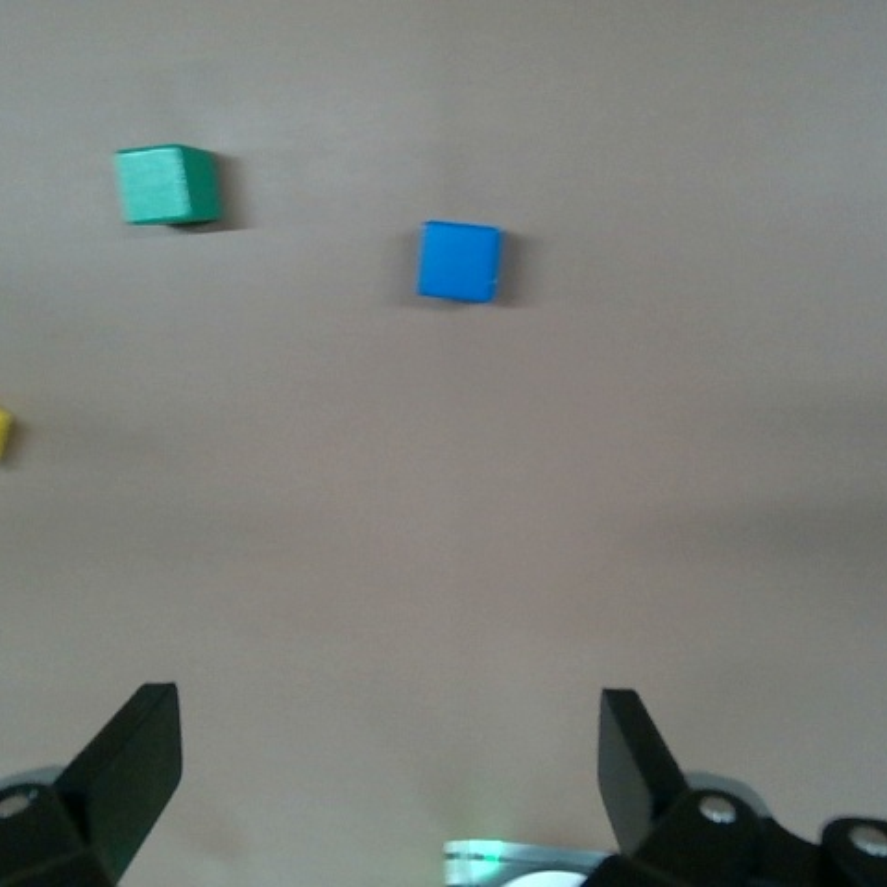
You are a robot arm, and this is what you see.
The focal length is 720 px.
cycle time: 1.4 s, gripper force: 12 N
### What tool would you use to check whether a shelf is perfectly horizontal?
A spirit level

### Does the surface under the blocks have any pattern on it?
No, it looks plain, with only soft shadows and faint smudges.

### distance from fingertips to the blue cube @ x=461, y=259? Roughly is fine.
14 in

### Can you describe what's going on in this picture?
A few small coloured blocks sit on a plain greyish-beige surface, with a green one and a blue one in full view and a bit of something yellow at the left edge. Two black gripper fingers reach in from the bottom corners. Between them, at the bottom edge, is part of a pale, shiny object with a greenish glow.

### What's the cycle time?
1.4 s

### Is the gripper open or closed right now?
Open

